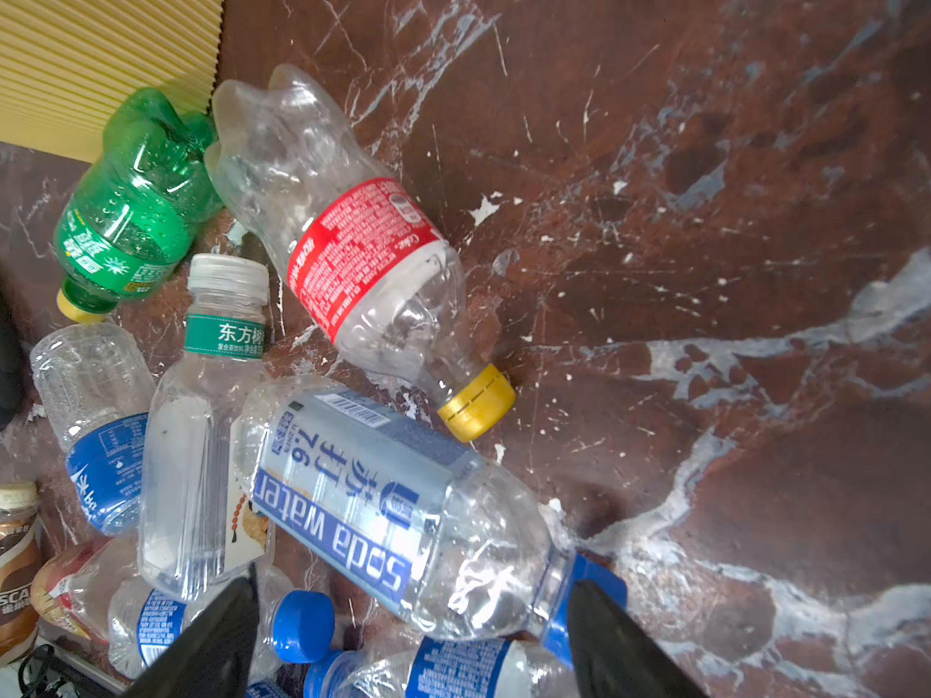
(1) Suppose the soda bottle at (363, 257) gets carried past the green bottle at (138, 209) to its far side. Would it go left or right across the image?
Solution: left
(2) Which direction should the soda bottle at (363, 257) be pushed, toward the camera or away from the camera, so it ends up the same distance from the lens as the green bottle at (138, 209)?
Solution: away from the camera
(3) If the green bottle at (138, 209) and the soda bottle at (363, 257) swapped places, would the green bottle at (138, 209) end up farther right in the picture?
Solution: yes
